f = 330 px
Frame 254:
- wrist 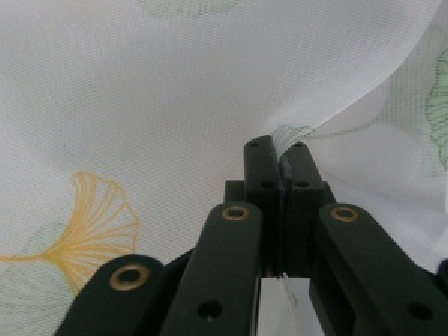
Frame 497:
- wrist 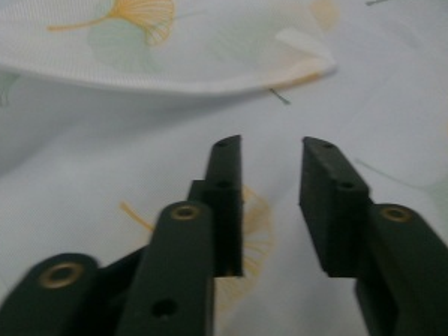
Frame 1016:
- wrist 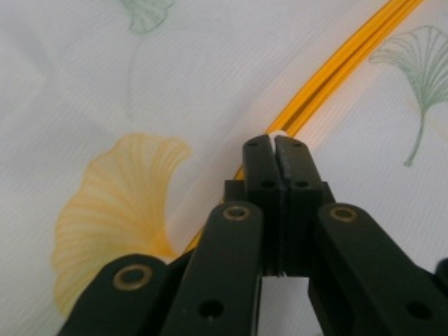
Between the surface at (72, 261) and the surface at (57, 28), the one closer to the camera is the surface at (72, 261).
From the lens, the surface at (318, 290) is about 2.8 inches away.
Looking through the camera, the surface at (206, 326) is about 1.8 inches away.
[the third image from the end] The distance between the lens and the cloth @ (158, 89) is 6.0 inches.
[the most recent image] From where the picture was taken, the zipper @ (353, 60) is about 5.1 inches away.
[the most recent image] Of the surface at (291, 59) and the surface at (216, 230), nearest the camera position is the surface at (216, 230).
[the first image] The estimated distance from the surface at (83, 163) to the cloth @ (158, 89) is 2.0 inches.
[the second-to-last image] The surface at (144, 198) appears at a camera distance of 6.5 inches.
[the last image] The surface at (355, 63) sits 5.1 inches from the camera.
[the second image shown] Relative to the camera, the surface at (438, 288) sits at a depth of 2.1 inches.
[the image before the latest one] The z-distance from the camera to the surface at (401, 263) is 2.3 inches.
